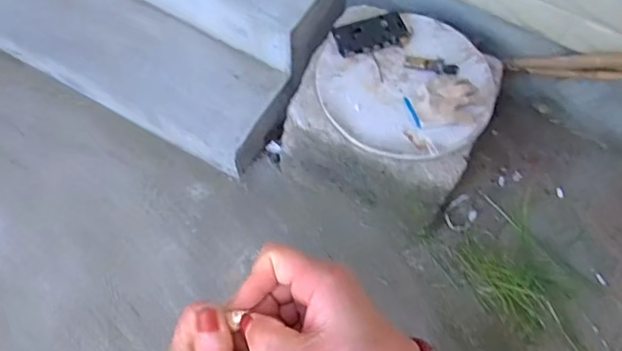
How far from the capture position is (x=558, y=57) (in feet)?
4.291

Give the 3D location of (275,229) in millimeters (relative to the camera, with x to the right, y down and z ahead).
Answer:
(-94, 139, 1338)

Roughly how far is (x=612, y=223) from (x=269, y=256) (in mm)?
1368

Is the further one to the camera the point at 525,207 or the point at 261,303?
the point at 525,207

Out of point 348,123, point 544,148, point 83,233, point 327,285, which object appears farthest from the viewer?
point 544,148

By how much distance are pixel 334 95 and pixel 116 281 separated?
700 mm

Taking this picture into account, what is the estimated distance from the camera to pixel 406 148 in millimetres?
1150

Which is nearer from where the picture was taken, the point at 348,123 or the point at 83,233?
the point at 348,123

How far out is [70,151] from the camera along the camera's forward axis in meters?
1.390

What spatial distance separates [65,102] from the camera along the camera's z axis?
143.0 centimetres

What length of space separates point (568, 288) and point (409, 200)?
18.44 inches

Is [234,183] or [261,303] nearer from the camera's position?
[261,303]

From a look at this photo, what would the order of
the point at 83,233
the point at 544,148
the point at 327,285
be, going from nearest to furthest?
the point at 327,285, the point at 83,233, the point at 544,148

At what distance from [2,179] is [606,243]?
1.568 meters

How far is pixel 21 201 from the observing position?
4.321 feet

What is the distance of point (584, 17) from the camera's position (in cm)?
120.0

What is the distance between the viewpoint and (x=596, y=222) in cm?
139.7

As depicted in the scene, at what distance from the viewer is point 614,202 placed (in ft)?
4.634

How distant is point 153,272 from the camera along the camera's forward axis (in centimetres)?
130.0

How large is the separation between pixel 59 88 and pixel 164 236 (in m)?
0.518

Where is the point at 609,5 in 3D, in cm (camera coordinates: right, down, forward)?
(63.6, -36.3, 114.7)

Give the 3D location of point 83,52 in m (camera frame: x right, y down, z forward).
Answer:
(-0.623, -0.334, 1.421)

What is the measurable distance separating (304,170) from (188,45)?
45.6 cm
